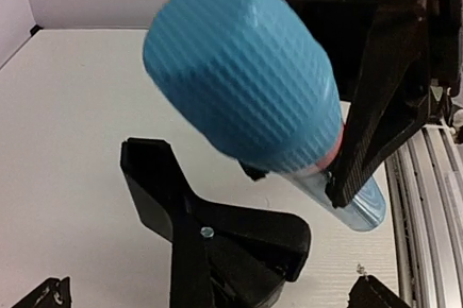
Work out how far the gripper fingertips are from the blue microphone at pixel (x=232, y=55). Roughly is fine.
3 in
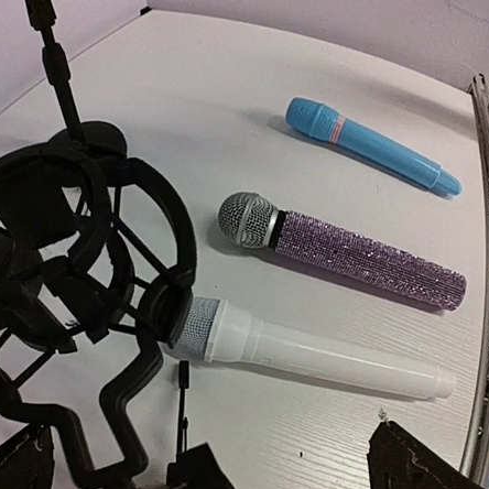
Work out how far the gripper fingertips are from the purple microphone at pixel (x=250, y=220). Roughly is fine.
10 in
